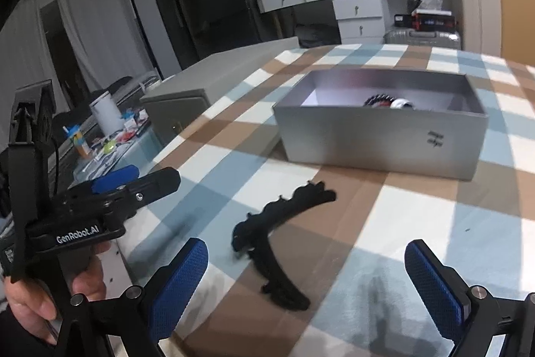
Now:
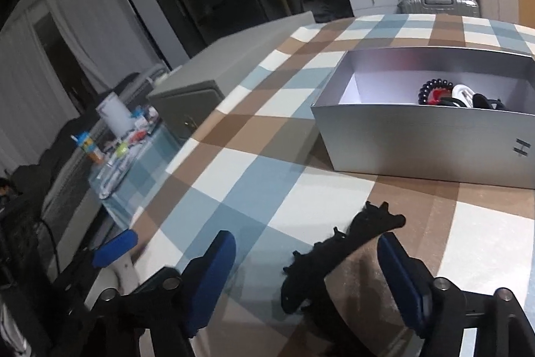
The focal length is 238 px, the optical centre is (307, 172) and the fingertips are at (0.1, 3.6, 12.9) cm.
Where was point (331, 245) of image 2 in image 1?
[275, 207]
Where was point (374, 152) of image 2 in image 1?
[320, 145]
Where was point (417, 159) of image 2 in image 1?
[355, 152]
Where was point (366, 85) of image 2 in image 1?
[323, 98]
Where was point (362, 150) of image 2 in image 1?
[310, 143]
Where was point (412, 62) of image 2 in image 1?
[362, 81]
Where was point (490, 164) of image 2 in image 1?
[412, 154]
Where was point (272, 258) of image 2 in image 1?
[231, 218]
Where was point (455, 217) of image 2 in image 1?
[379, 196]
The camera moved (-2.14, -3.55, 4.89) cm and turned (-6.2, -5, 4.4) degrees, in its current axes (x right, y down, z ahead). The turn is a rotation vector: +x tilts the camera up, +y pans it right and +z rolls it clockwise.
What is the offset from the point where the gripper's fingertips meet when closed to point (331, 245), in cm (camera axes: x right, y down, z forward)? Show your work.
In image 1: (275, 207)
Lens distortion: small
Corrected for the turn = (275, 207) rotated by (6.2, 5, -4.4) degrees = (298, 182)
Shift in y = 182 − 245 = -63 px
Pixels from centre = 182 − 172 = 10 px
Depth = (focal length × move down − pixels from centre × move ahead) ÷ shift = (238 × (-3.55) − 10 × 4.89) ÷ (-63) = (-844.9 − 48.9) ÷ (-63) = -893.8 ÷ (-63) = 14.2 cm
Right of the camera ≈ 1.5 cm
Down from the camera ≈ 4.5 cm
From the fingertips = (right, down, depth) − fingertips = (1.5, 4.5, 14.2) − (0.1, 3.6, 12.9) = (1.4, 0.9, 1.3) cm
Is that point where the fingertips would close? maybe
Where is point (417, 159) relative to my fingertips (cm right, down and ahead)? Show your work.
In image 1: (355, 152)
Lens distortion: too large to triangulate
Depth by eye ≈ 14.9 cm
Right of the camera ≈ 7.4 cm
Down from the camera ≈ -0.9 cm
From the fingertips = (right, down, depth) − fingertips = (7.4, -0.9, 14.9) − (0.1, 3.6, 12.9) = (7.3, -4.5, 2.0) cm
Is that point where the fingertips would close? no
